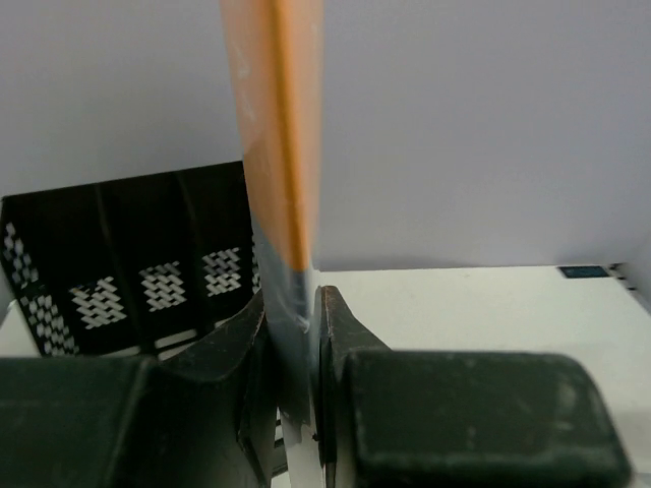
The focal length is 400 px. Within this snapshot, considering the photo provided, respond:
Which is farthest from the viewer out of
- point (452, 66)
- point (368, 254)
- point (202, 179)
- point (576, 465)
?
point (368, 254)

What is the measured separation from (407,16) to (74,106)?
413 millimetres

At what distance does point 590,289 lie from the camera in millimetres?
771

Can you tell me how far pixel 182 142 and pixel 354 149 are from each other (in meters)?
0.238

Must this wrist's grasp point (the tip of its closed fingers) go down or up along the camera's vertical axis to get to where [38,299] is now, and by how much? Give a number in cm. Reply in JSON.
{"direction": "down", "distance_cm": 3.6}

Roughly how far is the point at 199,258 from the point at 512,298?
556mm

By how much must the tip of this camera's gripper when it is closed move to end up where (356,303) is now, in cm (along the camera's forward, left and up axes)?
(53.2, -7.1, -7.8)

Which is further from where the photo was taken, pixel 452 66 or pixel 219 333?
pixel 452 66

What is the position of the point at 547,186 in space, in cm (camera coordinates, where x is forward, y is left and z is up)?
(67.5, -39.2, 10.4)

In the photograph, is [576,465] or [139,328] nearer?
[576,465]

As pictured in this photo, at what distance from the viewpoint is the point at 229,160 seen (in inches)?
21.94

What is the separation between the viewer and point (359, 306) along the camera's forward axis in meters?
0.678

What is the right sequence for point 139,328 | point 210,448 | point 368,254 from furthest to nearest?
point 368,254 > point 139,328 > point 210,448

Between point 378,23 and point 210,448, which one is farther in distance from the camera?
point 378,23

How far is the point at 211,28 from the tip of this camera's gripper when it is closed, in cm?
41.3

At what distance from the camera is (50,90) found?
0.464 meters

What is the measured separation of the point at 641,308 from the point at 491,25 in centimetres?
61.0

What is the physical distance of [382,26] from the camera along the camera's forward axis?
0.470m

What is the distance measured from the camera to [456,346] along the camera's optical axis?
2.086ft

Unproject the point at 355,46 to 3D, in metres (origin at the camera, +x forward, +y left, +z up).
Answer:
(0.481, -0.046, 0.244)

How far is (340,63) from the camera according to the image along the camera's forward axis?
491mm

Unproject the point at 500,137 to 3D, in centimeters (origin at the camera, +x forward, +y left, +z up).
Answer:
(59.7, -27.5, 16.6)

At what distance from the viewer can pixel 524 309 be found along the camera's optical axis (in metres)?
0.712

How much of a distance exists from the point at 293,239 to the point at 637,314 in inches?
35.24

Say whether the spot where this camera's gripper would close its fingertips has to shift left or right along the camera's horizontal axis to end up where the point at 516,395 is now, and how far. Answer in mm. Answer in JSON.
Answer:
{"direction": "right", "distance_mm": 21}

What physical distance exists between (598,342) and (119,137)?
81.1 centimetres

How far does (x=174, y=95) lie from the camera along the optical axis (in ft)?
1.603
